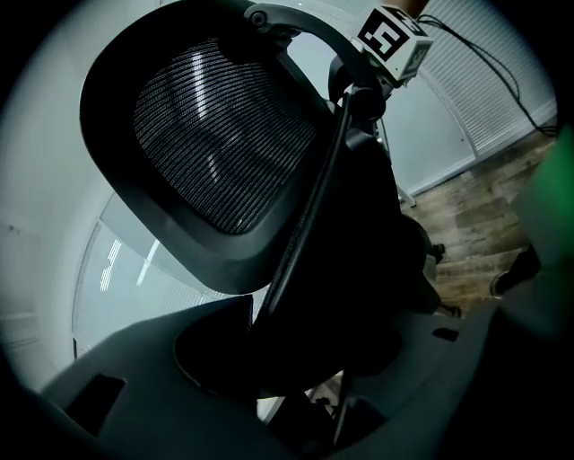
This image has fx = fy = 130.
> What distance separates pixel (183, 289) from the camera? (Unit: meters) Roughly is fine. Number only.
0.77
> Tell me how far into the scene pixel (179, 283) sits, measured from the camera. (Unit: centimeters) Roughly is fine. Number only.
77
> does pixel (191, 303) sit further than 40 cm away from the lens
yes
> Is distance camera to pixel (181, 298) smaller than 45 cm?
no
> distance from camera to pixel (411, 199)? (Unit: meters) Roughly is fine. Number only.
0.93
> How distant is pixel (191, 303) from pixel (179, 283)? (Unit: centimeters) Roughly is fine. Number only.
16
